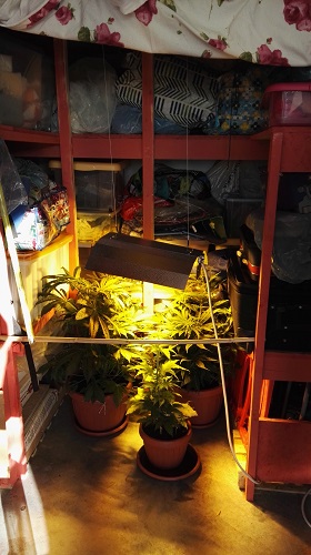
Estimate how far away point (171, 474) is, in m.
2.065
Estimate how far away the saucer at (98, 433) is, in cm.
241.0
